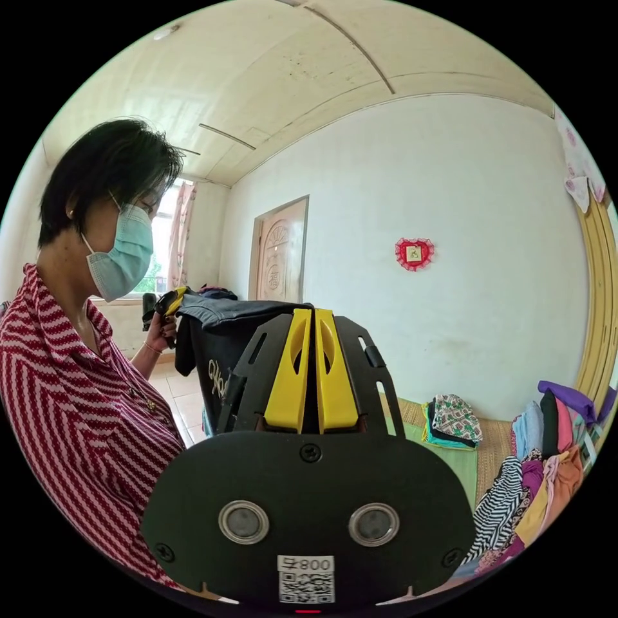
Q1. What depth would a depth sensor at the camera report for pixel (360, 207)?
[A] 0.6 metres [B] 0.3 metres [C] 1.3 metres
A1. C

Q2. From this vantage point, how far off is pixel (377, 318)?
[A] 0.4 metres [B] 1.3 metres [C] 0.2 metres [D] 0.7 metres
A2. B

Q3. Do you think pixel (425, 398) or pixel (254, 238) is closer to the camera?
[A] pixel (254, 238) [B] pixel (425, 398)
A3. B

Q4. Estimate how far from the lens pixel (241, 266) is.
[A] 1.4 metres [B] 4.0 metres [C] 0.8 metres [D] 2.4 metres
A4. D

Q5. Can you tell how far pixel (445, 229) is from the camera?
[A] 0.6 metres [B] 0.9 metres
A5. B

